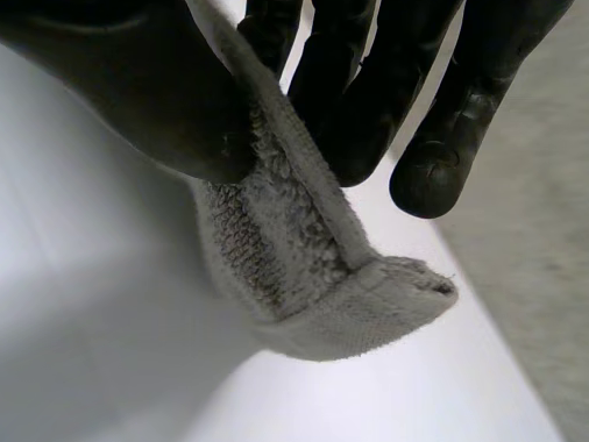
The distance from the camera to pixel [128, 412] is 22.5 cm.
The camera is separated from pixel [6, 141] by 25.0 cm.
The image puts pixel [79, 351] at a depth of 22.2 cm.
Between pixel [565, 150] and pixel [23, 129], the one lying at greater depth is pixel [565, 150].
